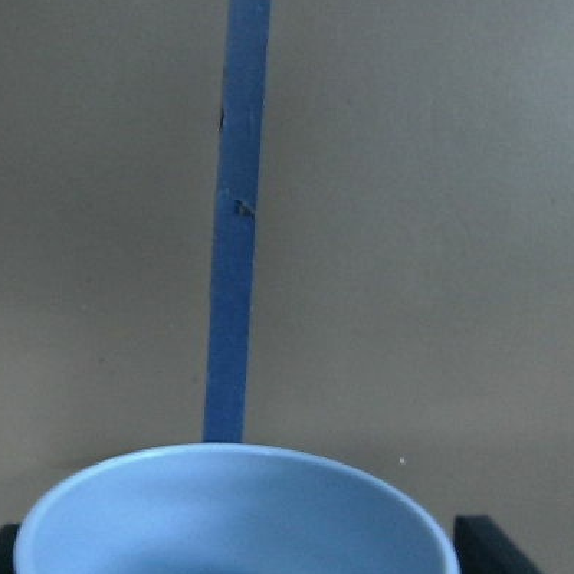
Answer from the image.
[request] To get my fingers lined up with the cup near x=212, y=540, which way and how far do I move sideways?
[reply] To line the gripper up with the cup near x=212, y=540, it needs to move 0.7 cm left.
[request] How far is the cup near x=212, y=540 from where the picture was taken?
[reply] The scene depth at the cup near x=212, y=540 is 14.9 cm.
